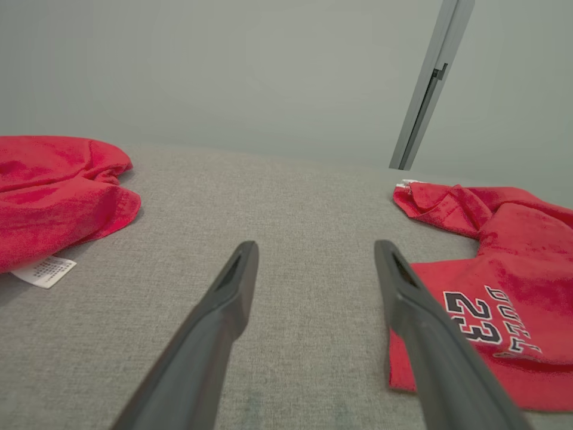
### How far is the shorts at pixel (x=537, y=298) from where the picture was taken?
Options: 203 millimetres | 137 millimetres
203 millimetres

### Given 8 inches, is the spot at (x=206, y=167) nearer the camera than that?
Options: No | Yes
No

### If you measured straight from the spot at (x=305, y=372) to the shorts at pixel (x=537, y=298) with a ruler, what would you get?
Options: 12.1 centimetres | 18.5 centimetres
18.5 centimetres

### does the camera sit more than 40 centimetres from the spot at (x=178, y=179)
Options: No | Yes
No

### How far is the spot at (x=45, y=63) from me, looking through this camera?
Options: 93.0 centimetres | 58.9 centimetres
58.9 centimetres

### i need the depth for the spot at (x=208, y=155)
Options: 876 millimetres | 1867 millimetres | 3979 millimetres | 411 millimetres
411 millimetres

